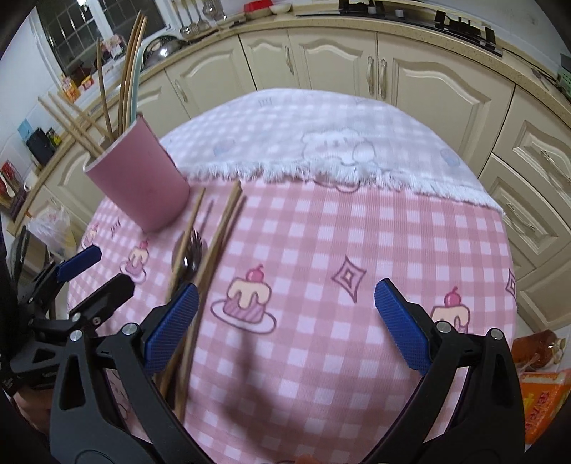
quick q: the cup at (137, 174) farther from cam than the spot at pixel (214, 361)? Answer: Yes
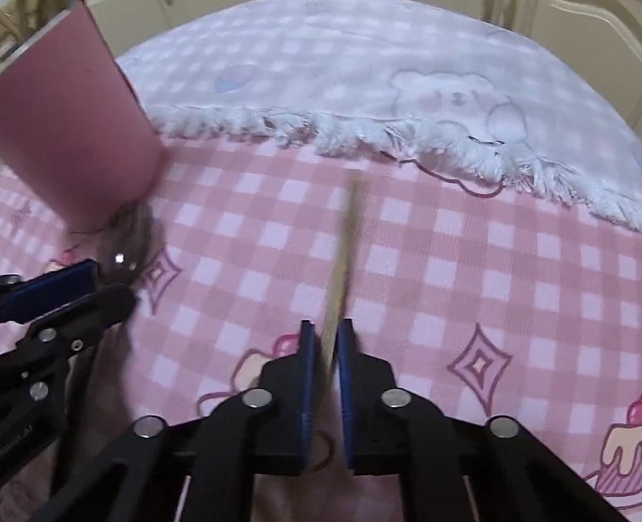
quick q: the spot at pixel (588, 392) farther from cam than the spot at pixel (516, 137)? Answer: No
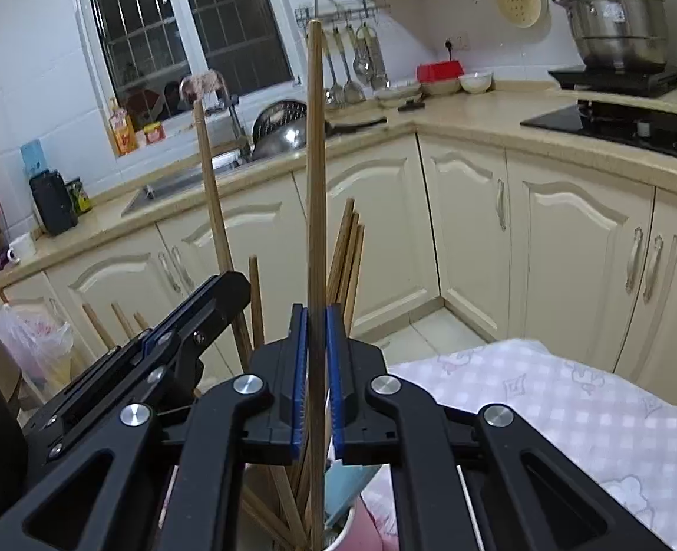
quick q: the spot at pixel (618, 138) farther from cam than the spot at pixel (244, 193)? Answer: No
